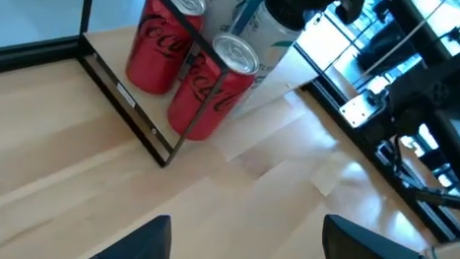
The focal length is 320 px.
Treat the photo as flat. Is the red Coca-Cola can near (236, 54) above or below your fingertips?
In the photo, the red Coca-Cola can near (236, 54) is above the fingertips.
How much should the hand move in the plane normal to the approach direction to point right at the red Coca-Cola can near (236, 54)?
It's 11 millimeters to the right and 58 millimeters up.
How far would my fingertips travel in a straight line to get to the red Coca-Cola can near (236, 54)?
That's about 253 millimeters.
